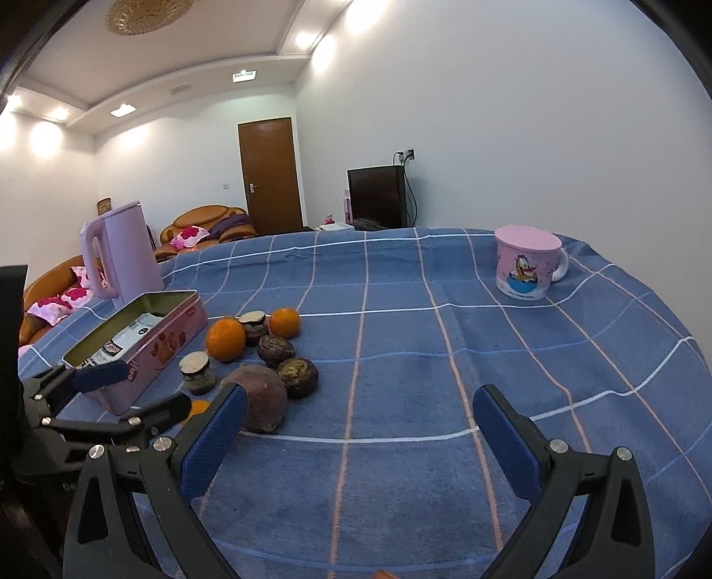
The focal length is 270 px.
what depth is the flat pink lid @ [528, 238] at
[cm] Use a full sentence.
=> The z-distance from the camera to the flat pink lid @ [528, 238] is 31.7 cm.
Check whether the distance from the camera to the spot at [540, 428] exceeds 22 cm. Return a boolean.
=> false
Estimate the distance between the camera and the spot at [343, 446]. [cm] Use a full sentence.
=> Relative to the camera, the spot at [343, 446] sits at a depth of 16.9 cm.
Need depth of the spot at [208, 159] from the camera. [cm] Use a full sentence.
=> The distance between the camera and the spot at [208, 159] comes out to 332.3 cm.
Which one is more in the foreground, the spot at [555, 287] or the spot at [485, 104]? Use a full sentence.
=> Between the spot at [485, 104] and the spot at [555, 287], the nearer to the camera turns out to be the spot at [555, 287].
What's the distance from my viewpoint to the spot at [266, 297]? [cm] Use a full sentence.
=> The distance from the camera to the spot at [266, 297] is 39.9 cm.
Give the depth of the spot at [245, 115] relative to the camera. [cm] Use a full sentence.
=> From the lens, the spot at [245, 115] is about 328.8 cm away.
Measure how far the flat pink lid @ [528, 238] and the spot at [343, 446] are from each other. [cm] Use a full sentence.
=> The 3D distance between the flat pink lid @ [528, 238] and the spot at [343, 446] comes to 34.2 cm.
